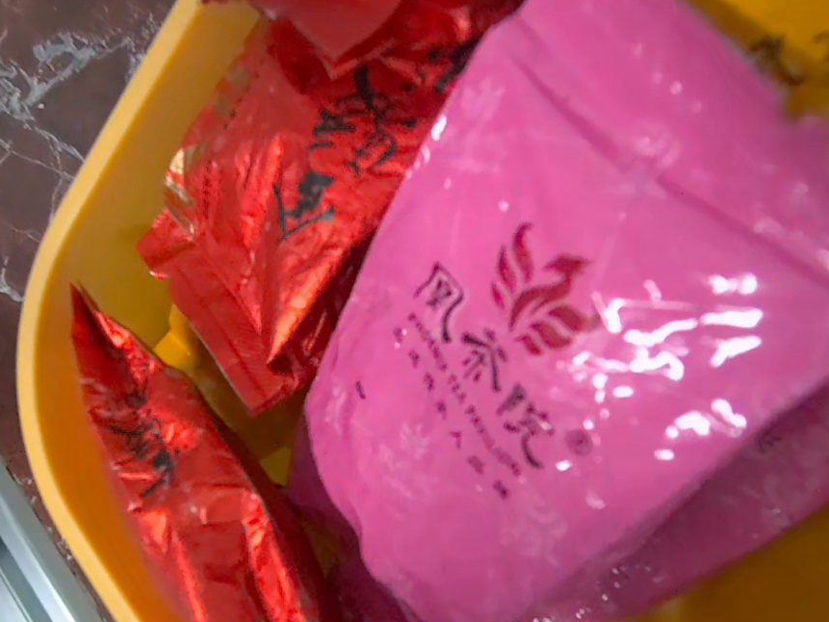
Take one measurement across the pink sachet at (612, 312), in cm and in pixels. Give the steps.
Actual size ≈ 8.2 cm
Endpoints: (398, 605), (776, 90)
Size in pixels = √((776 - 398)² + (605 - 90)²) = 639 px
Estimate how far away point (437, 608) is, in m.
0.10
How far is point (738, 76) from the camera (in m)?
0.06
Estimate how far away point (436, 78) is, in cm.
10.7
